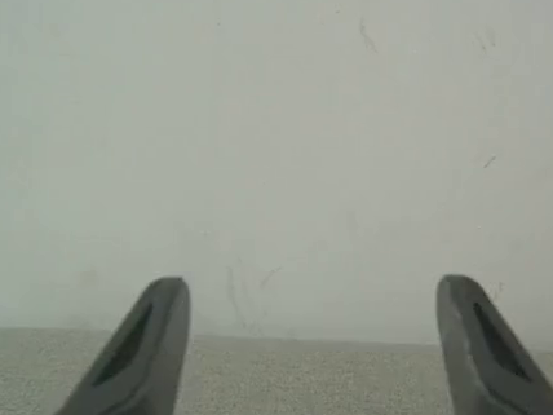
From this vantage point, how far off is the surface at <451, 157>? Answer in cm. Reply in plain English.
From the lens, the surface at <451, 157> is about 56.7 cm away.

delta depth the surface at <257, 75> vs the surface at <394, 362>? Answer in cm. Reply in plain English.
Depth-wise, the surface at <257, 75> exceeds the surface at <394, 362> by 12.1 cm.

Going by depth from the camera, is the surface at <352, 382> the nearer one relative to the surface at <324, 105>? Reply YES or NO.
YES

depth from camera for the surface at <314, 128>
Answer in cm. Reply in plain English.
In this image, the depth of the surface at <314, 128> is roughly 57.5 cm.

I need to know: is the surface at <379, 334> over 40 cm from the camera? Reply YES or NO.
YES

